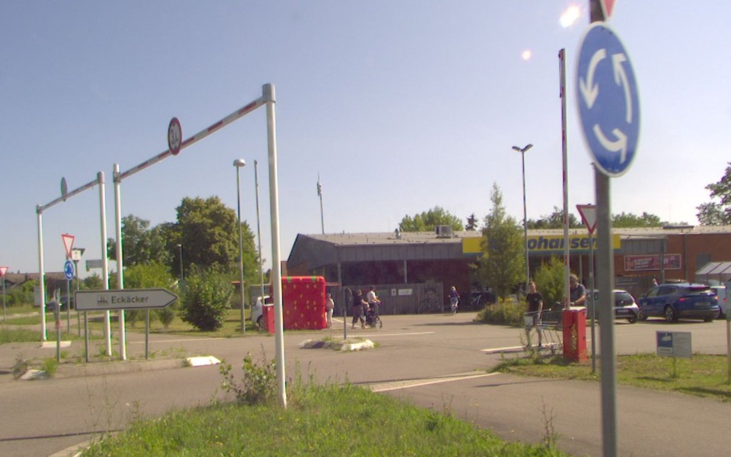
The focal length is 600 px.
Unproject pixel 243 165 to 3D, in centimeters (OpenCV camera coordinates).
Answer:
(-447, -219, 2223)

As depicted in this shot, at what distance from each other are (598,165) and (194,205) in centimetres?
6666

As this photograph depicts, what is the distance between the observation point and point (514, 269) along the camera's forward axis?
102 feet

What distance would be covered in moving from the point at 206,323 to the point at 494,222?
15.6 m

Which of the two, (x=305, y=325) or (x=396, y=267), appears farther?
(x=396, y=267)

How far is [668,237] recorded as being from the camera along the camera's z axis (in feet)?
146

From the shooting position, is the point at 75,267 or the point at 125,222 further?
the point at 125,222

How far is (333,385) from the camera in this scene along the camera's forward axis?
30.2 ft

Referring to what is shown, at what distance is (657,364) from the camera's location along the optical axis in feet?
37.8

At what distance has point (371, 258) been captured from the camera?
40.1 meters

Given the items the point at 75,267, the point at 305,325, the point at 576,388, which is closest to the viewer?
the point at 576,388

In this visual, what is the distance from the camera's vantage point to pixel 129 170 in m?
11.9

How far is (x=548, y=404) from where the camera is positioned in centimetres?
805

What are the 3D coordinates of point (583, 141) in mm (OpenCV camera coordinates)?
(768, -289, 2191)

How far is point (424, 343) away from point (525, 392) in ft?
25.7

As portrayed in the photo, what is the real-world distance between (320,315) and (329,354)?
36.7 ft

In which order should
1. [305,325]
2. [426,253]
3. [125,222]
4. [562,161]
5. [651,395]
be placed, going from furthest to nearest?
[125,222]
[426,253]
[305,325]
[562,161]
[651,395]

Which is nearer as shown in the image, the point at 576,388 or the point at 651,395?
the point at 651,395

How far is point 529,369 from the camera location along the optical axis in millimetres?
11132

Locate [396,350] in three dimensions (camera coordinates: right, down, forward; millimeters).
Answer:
(798, 2968, 15114)

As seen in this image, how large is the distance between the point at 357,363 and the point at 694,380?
244 inches

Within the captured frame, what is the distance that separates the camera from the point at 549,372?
426 inches

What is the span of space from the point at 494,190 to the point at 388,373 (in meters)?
22.3
